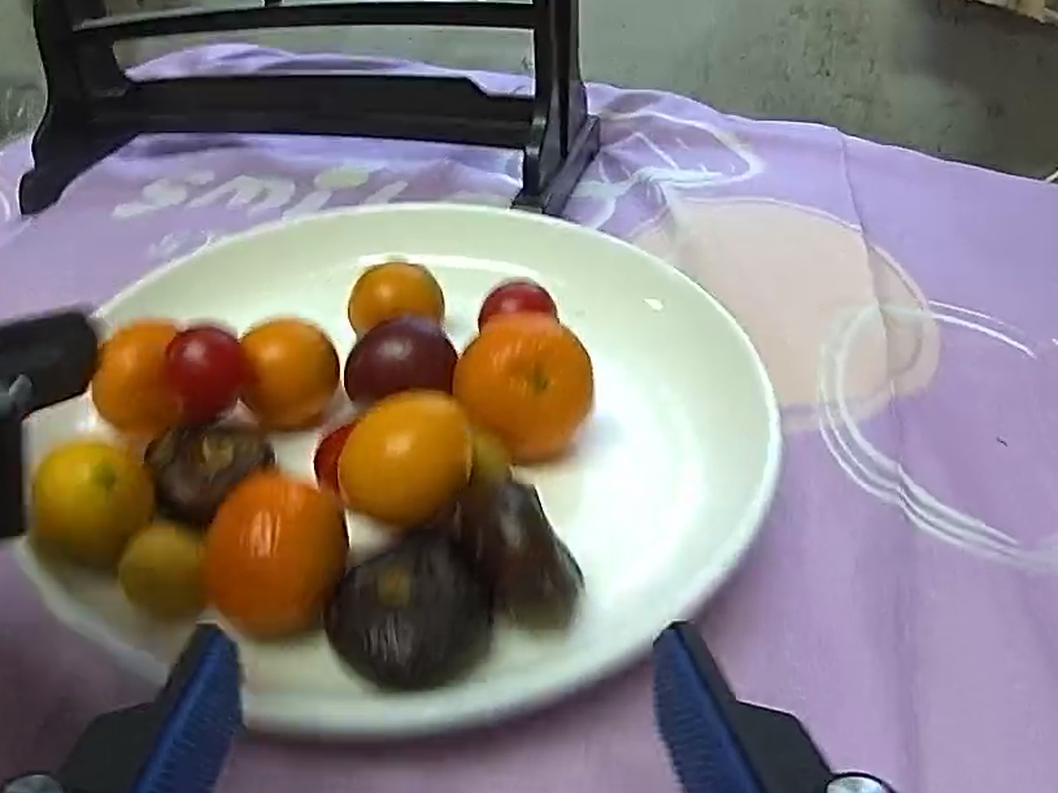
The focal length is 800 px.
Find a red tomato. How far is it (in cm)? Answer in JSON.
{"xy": [203, 361], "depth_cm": 24.3}
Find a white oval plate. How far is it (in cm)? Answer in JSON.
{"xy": [665, 483], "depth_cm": 25.2}
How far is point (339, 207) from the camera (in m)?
0.417
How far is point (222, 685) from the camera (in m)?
0.107
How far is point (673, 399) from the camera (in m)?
0.279
